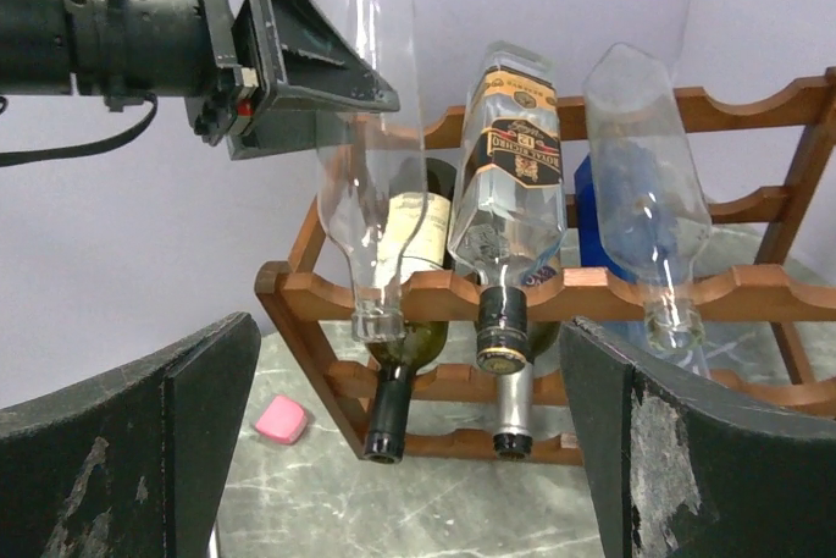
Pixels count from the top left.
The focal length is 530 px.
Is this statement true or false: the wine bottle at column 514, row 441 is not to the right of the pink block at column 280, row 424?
false
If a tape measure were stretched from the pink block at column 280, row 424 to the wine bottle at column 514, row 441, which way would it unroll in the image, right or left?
right
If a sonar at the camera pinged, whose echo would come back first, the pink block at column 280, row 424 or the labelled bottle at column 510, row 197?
the labelled bottle
